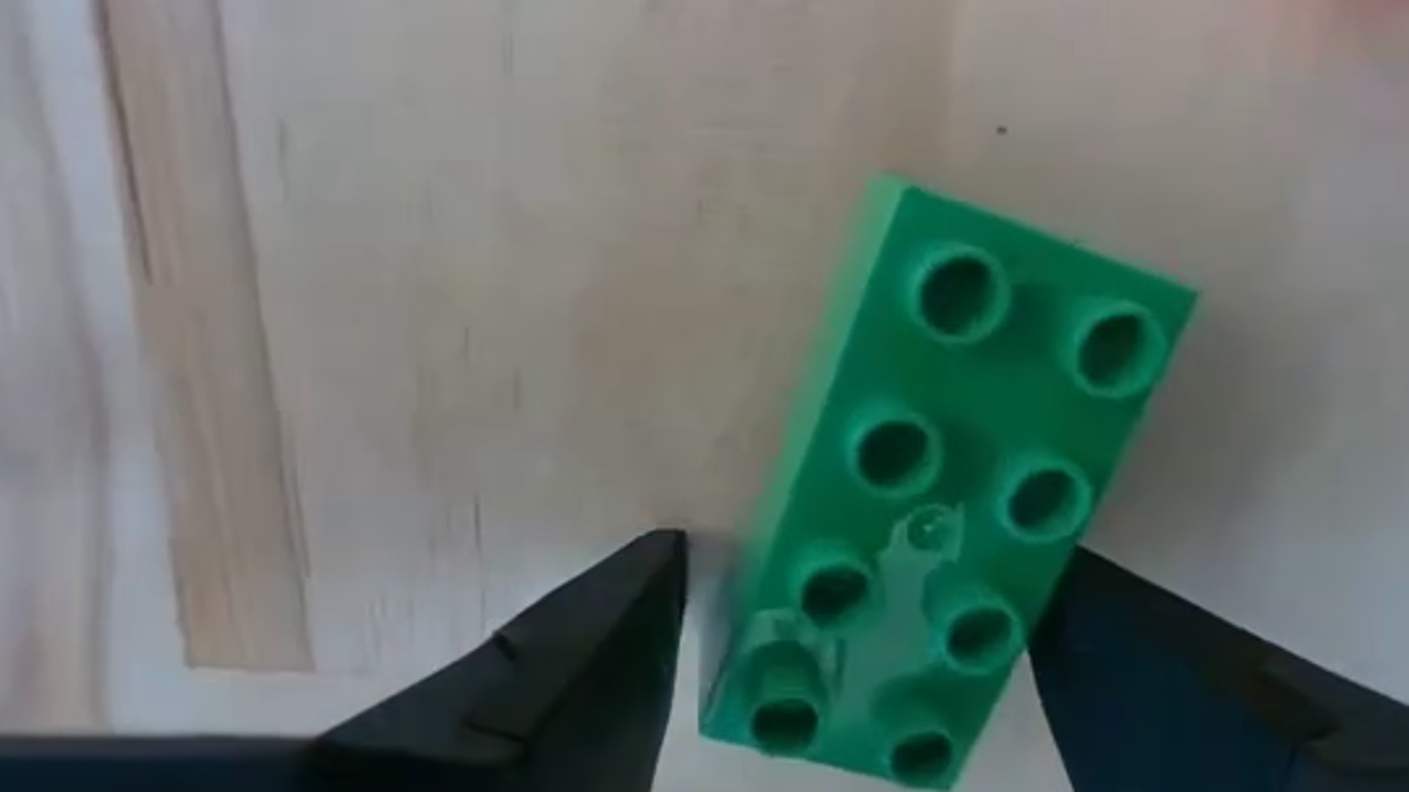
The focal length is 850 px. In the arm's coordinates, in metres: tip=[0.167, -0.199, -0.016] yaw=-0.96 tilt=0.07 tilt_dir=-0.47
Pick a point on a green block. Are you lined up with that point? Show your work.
Green block: at (978, 448)
Spot straight below the gripper: (865, 577)
Gap right in the image ≈ 0.007 m
Gap up in the image ≈ 0.026 m
Image right, in the arm's axes = (cos(yaw), sin(yaw)) = (cos(-0.96), sin(-0.96)) = (0.574, -0.819)
Image up, in the arm's axes = (-sin(yaw), cos(yaw)) = (0.819, 0.574)
Move = gap right × image right + gap up × image up = 0.007 × (0.574, -0.819) + 0.026 × (0.819, 0.574) = (0.025, 0.009) m
Goal = tip + move = (0.167, -0.199) + (0.025, 0.009) = (0.192, -0.190) m
Distance to move = √(0.025² + 0.009²) = 0.027 m
Lined up (within 0.02 m)? 0.027 ≥ 0.02, so no
